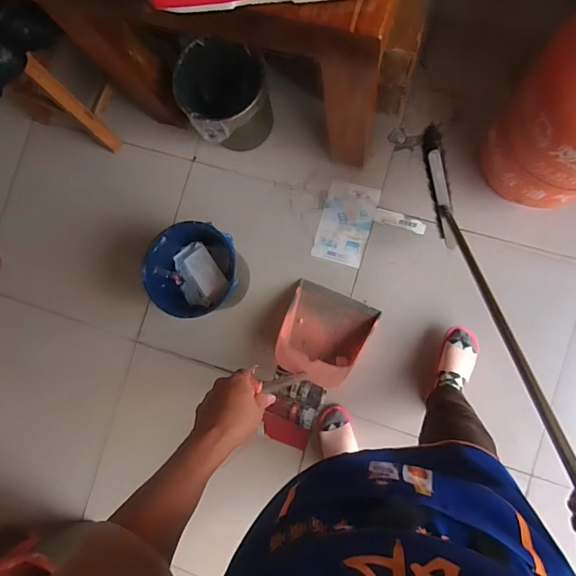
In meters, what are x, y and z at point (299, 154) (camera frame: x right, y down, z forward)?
(0.036, -0.428, 1.368)

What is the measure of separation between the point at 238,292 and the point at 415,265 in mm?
542

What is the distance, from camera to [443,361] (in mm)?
1176

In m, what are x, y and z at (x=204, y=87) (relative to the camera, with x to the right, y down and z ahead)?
(-0.247, -0.596, 1.265)

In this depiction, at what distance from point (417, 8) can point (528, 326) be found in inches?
34.71

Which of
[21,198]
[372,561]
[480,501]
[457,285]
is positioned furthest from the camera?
[21,198]

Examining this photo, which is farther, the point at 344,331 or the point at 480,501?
the point at 344,331

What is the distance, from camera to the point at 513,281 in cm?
119.2

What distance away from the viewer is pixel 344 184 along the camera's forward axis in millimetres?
1314

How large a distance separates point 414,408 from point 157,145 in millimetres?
1214

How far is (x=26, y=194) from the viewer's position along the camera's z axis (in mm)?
1548

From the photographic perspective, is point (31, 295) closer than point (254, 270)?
No

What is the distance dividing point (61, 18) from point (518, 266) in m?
1.26

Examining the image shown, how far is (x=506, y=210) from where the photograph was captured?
1.16 m

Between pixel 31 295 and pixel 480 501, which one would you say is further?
pixel 31 295

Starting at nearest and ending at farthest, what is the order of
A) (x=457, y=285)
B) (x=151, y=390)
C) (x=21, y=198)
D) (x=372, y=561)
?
(x=372, y=561)
(x=457, y=285)
(x=151, y=390)
(x=21, y=198)

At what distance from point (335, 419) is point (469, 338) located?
1.450 ft

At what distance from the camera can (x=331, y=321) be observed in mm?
1297

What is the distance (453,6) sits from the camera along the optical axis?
1.36 metres

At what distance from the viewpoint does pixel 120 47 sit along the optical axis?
105.3 centimetres

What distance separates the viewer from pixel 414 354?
1.24 meters

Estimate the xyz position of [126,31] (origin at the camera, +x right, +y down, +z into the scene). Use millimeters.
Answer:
(-393, -623, 1032)

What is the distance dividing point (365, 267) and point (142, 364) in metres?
0.78
